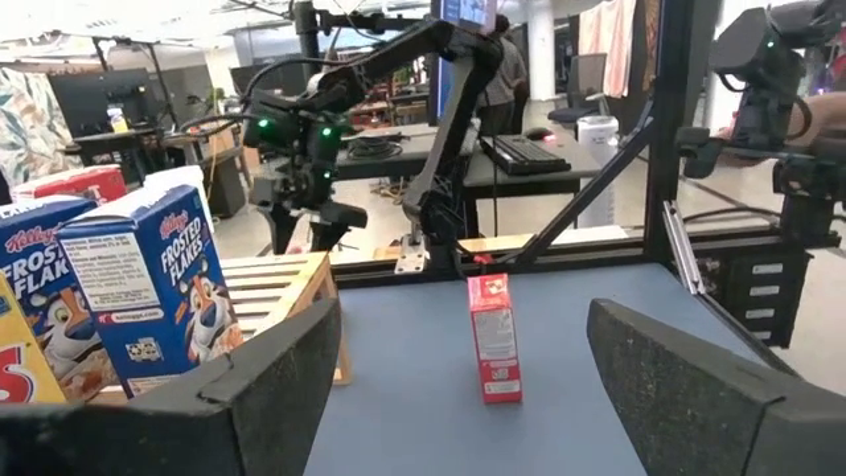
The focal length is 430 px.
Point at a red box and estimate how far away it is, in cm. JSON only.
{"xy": [492, 317], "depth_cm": 41.2}
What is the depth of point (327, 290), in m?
0.470
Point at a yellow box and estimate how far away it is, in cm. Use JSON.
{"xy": [28, 381], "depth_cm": 17.3}
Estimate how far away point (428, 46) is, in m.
0.633
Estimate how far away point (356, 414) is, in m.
0.464
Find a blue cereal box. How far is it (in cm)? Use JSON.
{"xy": [136, 243], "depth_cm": 21.2}
